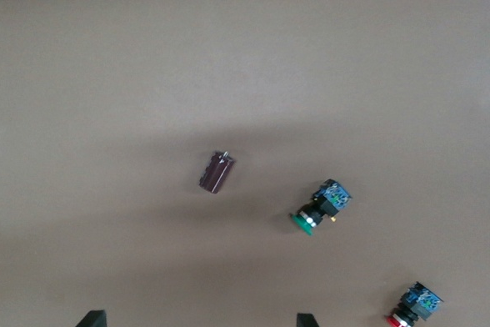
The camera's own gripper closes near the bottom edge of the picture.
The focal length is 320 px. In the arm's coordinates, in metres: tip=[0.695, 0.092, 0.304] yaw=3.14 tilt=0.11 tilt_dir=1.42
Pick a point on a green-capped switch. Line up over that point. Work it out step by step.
Green-capped switch: pixel (321, 206)
Spot straight below the gripper: (218, 196)
Error right in the picture ~ 0.139 m
Error up in the picture ~ -0.010 m
Picture right, in the arm's axes = (cos(yaw), sin(yaw)) = (cos(3.14), sin(3.14)) = (-1.000, 0.002)
Picture up, in the arm's axes = (-sin(yaw), cos(yaw)) = (-0.002, -1.000)
Move = error right * picture right + error up * picture up = 0.139 * (-1.000, 0.002) + (-0.010) * (-0.002, -1.000) = (-0.139, 0.010) m
Goal = tip + move = (0.695, 0.092) + (-0.139, 0.010) = (0.556, 0.102) m
Distance to move = sqrt((-0.139)**2 + 0.010**2) = 0.139 m
Lined up before the move (within 0.02 m)? 0.139 >= 0.02, so no
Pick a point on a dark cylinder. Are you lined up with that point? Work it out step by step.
Dark cylinder: pixel (215, 172)
Spot straight below the gripper: (218, 196)
Error right in the picture ~ -0.003 m
Error up in the picture ~ 0.039 m
Picture right, in the arm's axes = (cos(yaw), sin(yaw)) = (cos(3.14), sin(3.14)) = (-1.000, 0.002)
Picture up, in the arm's axes = (-sin(yaw), cos(yaw)) = (-0.002, -1.000)
Move = error right * picture right + error up * picture up = -0.003 * (-1.000, 0.002) + 0.039 * (-0.002, -1.000) = (0.003, -0.039) m
Goal = tip + move = (0.695, 0.092) + (0.003, -0.039) = (0.698, 0.053) m
Distance to move = sqrt(0.003**2 + (-0.039)**2) = 0.039 m
Lined up (within 0.02 m)? 0.039 >= 0.02, so no
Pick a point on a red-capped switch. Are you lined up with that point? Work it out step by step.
Red-capped switch: pixel (413, 307)
Spot straight below the gripper: (218, 196)
Error right in the picture ~ 0.285 m
Error up in the picture ~ -0.167 m
Picture right, in the arm's axes = (cos(yaw), sin(yaw)) = (cos(3.14), sin(3.14)) = (-1.000, 0.002)
Picture up, in the arm's axes = (-sin(yaw), cos(yaw)) = (-0.002, -1.000)
Move = error right * picture right + error up * picture up = 0.285 * (-1.000, 0.002) + (-0.167) * (-0.002, -1.000) = (-0.285, 0.168) m
Goal = tip + move = (0.695, 0.092) + (-0.285, 0.168) = (0.410, 0.260) m
Distance to move = sqrt((-0.285)**2 + 0.168**2) = 0.331 m
Lined up (within 0.02 m)? 0.331 >= 0.02, so no
